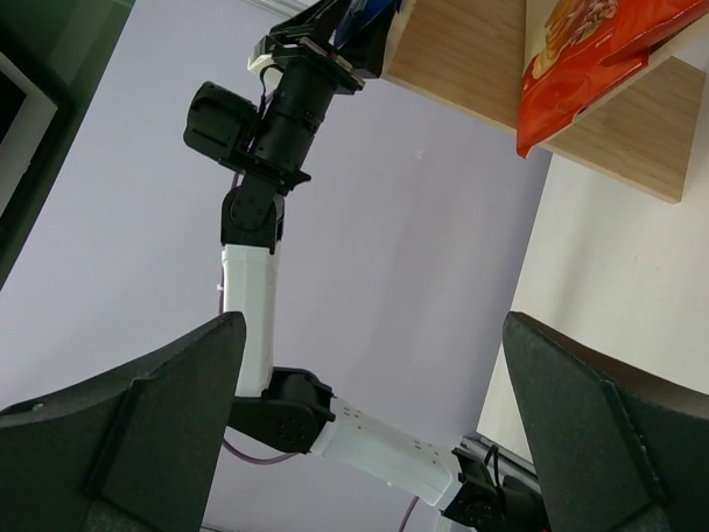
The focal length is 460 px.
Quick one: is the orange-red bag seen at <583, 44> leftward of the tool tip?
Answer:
No.
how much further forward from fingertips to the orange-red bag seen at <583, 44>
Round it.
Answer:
35 centimeters.
